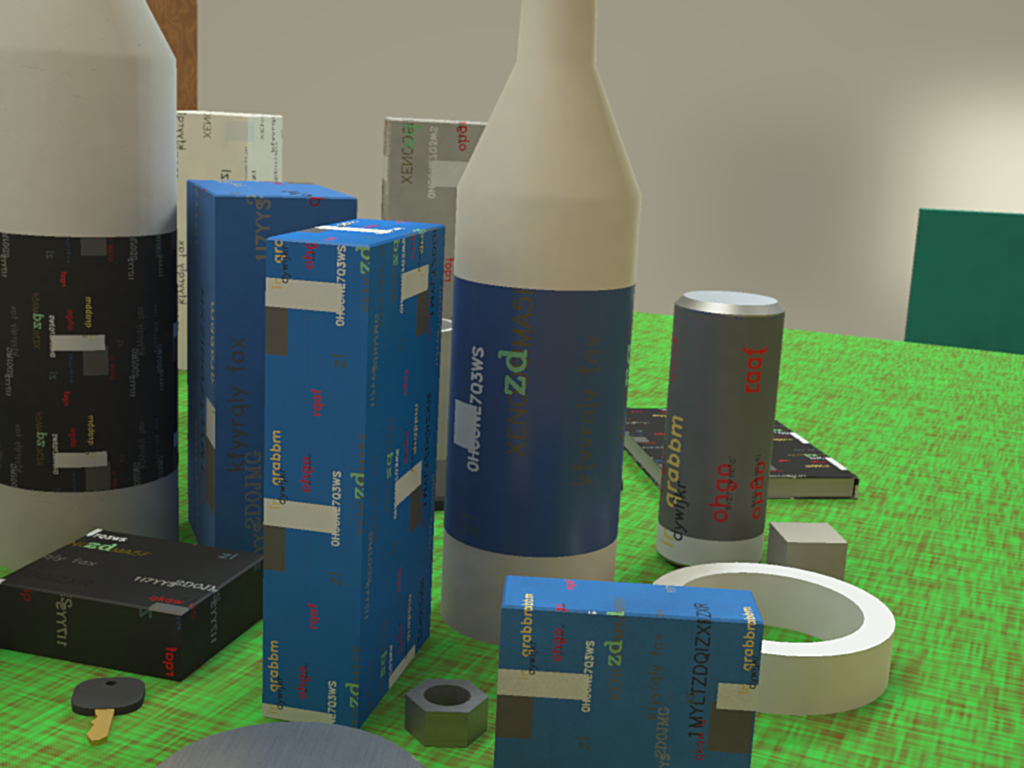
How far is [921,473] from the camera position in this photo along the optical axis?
831mm

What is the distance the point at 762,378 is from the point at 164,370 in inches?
11.03

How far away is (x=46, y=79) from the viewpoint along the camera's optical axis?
0.537m

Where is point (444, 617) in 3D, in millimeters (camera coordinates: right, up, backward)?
(-29, -101, -555)

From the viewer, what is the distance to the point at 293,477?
43.9 cm

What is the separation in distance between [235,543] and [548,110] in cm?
24.3

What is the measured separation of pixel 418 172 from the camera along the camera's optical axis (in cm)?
82.0

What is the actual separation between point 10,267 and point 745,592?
1.133 feet

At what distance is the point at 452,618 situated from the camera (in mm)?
547

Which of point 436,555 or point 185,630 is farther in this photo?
point 436,555

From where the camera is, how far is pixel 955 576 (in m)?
0.642

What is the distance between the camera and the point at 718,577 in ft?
1.841

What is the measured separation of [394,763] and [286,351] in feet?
0.467

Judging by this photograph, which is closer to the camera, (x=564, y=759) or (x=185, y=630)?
(x=564, y=759)

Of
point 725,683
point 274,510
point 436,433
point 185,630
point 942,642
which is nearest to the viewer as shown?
point 725,683

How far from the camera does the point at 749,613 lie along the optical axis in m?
0.405

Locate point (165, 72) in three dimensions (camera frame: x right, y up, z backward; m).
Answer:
(-0.154, 0.139, -0.570)
